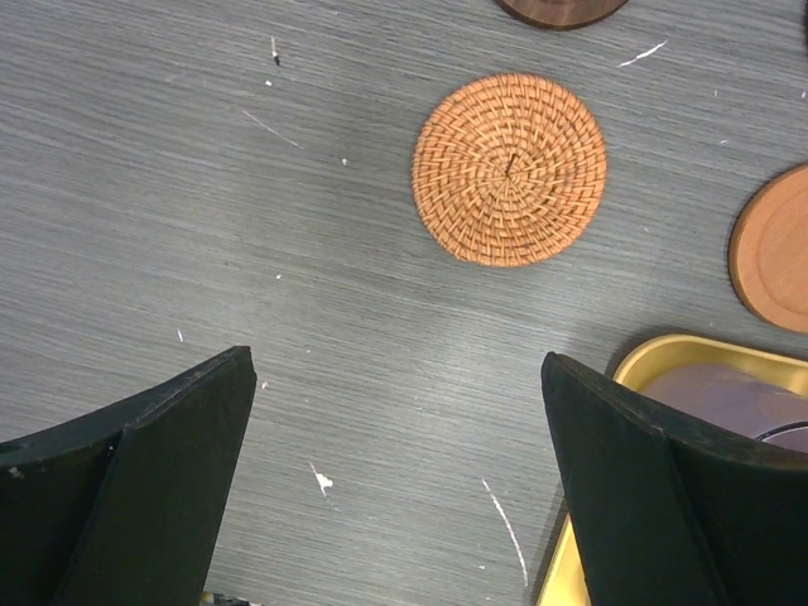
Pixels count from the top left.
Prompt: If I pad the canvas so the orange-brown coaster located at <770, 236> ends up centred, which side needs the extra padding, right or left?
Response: Right

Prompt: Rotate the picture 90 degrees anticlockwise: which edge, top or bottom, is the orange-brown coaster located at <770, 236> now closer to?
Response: Top

